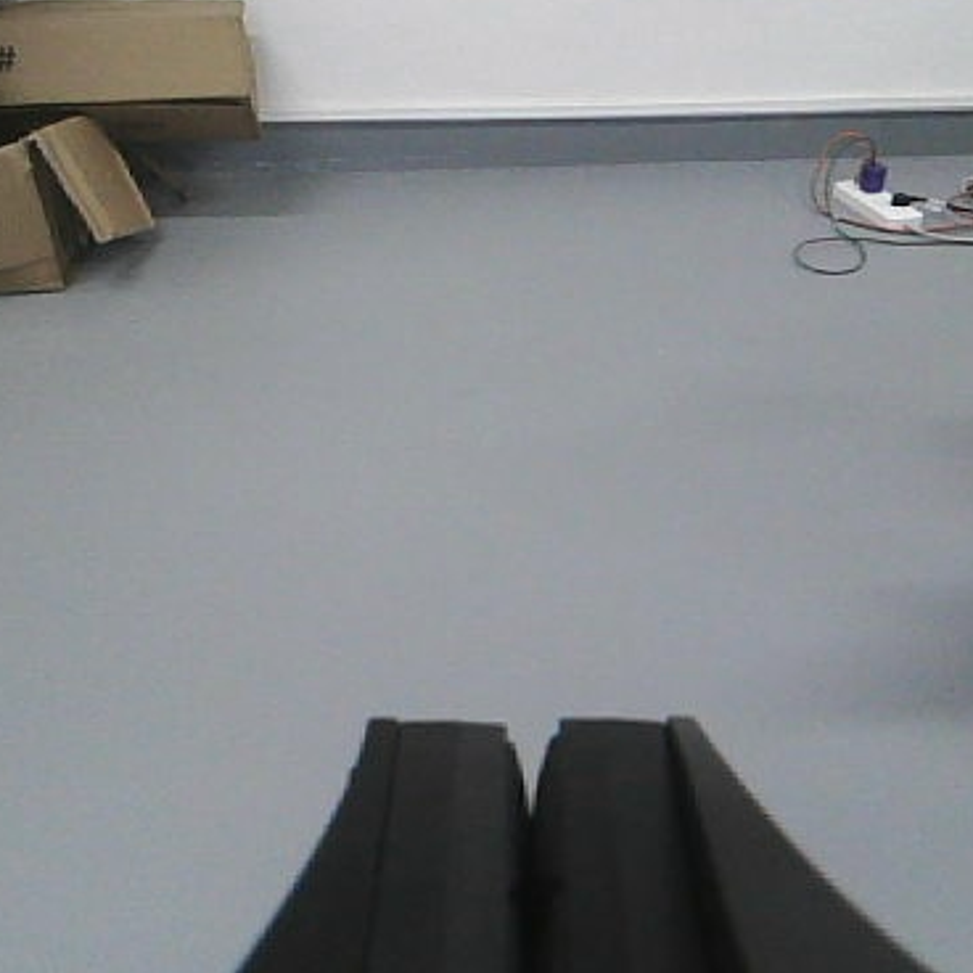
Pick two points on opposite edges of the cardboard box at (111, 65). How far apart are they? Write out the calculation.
True size ≈ 23.4 cm
Edges: (111, 1), (111, 130)
Size in the image = 130 - 1 = 129 px
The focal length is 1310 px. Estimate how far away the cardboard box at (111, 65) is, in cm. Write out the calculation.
Distance = focal length × true size / size in the image = 1310 × 23.4 / 129 = 237.6 cm
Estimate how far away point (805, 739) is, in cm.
141.4
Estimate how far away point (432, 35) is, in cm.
268.7
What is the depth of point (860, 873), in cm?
126.5
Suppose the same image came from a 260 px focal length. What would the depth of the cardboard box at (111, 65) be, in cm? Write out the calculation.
Distance = focal length × true size / size in the image = 260 × 23.4 / 129 = 47.2 cm
